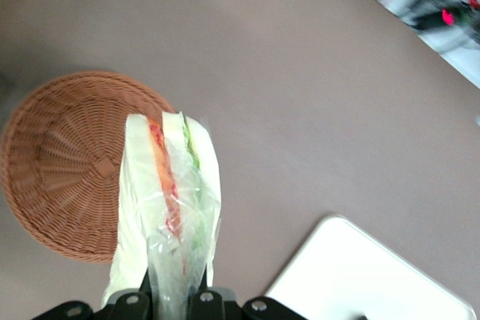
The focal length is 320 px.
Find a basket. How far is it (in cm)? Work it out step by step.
Pixel: (63, 139)
Edge pixels: (38, 240), (108, 72)
Size in pixels = √((108 − 38)² + (240 − 72)²) = 182 px
Physical size ≈ 28.2 cm
Distance = focal length × physical size ÷ size in pixels = 320 × 28.2 ÷ 182 = 49.6 cm
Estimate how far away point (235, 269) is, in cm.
57.6
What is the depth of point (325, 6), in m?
0.514
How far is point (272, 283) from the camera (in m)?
0.583
